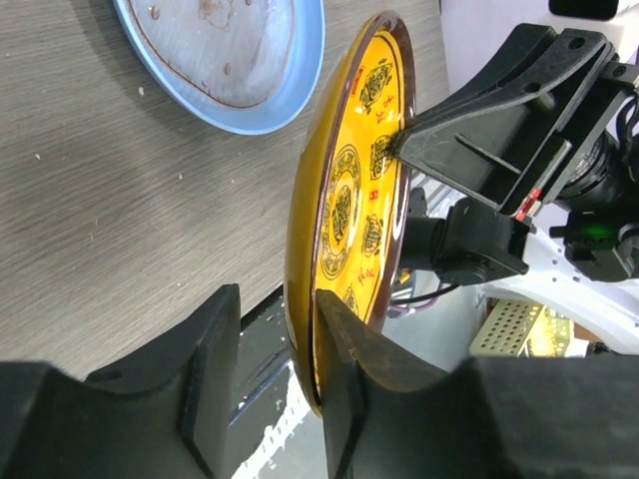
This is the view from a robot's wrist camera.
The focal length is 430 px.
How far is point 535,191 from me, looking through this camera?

About 24.8 centimeters.

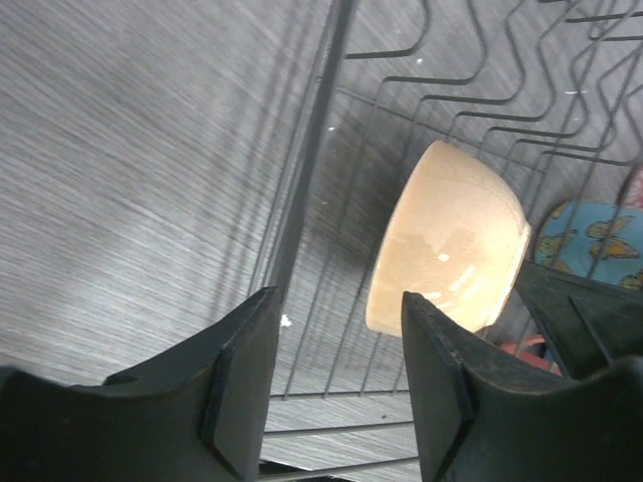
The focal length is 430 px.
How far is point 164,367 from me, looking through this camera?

About 7.9 centimeters.

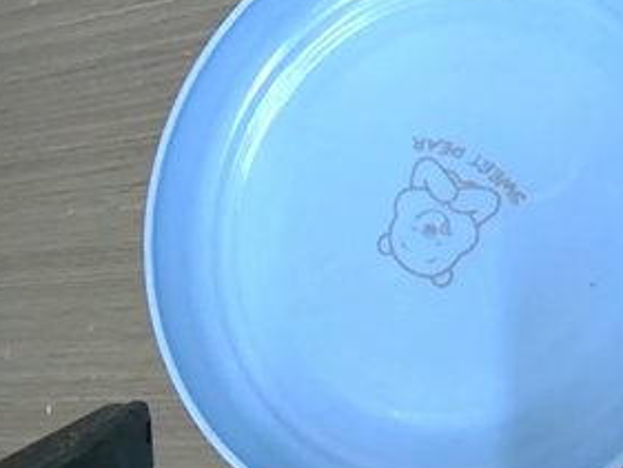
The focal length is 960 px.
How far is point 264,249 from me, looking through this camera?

About 34.0 centimeters.

